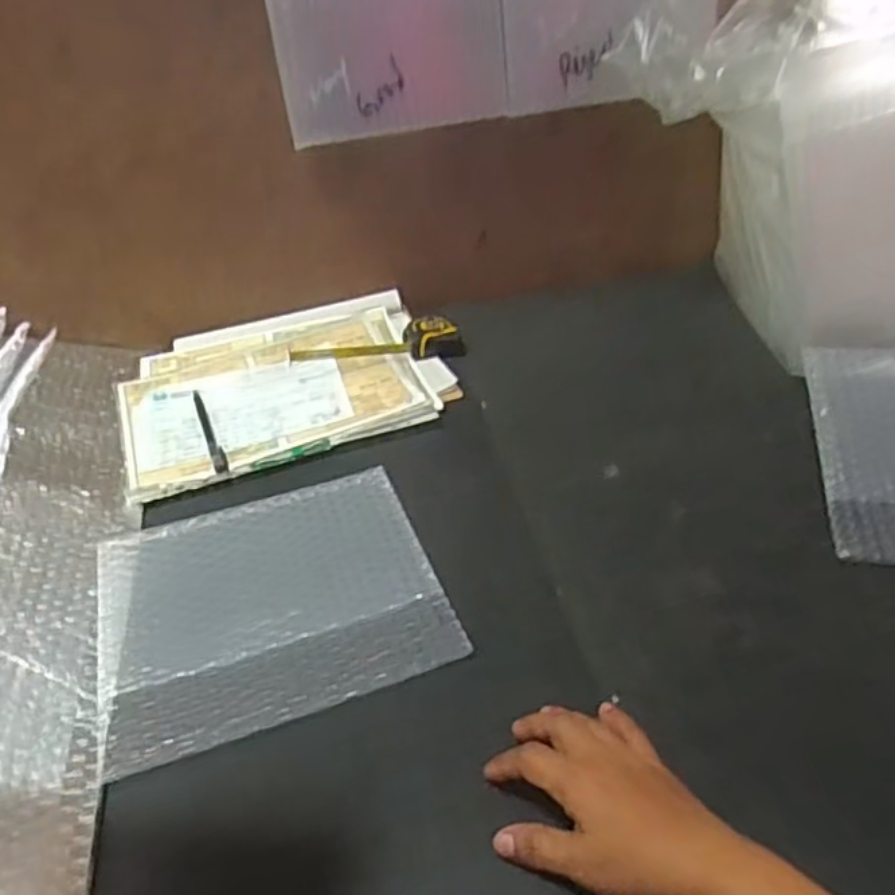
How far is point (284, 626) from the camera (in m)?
0.605
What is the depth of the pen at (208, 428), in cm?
80.5
